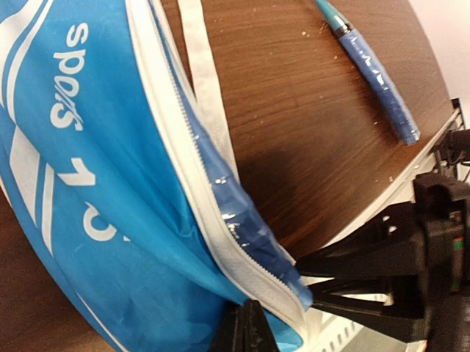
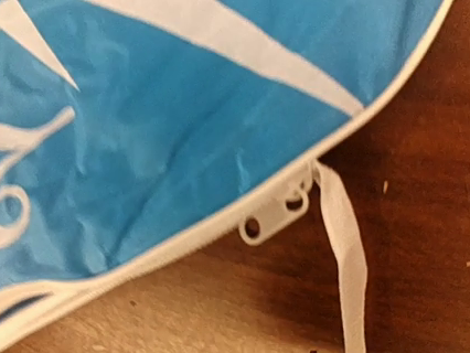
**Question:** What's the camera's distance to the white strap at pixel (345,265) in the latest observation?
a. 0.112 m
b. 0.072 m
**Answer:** a

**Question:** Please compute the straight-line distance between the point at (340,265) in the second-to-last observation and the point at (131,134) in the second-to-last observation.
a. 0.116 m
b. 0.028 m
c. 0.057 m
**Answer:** a

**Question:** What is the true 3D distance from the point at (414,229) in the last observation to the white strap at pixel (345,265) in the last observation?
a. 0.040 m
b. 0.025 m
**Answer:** b

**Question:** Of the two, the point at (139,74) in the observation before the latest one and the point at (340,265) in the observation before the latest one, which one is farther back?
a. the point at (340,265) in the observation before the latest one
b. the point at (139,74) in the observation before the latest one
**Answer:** a

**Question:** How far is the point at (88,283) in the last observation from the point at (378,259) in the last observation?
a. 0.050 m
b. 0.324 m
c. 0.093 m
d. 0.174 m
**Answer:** c

